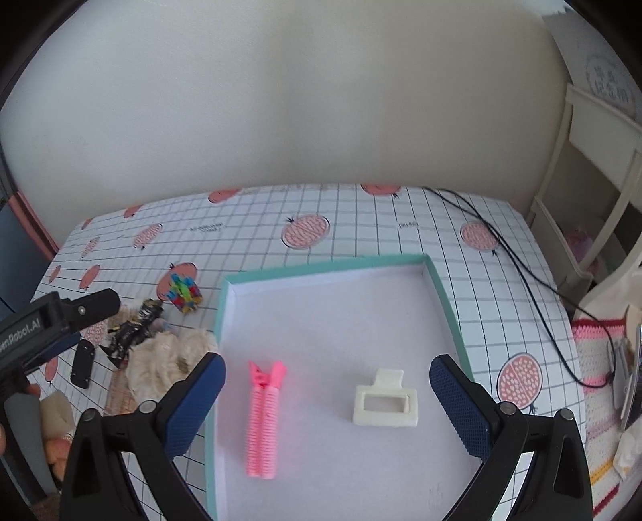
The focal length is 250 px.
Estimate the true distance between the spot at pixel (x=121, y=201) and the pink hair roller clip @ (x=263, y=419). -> Just about 30.2 inches.
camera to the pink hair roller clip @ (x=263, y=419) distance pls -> Approximately 6.9 inches.
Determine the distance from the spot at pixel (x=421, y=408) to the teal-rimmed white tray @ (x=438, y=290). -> Around 4.7 inches, point to point.
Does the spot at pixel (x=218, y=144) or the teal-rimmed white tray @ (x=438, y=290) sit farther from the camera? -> Farther: the spot at pixel (x=218, y=144)
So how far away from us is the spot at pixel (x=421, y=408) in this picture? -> I'd estimate 7.4 inches.
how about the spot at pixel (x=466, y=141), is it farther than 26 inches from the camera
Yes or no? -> No
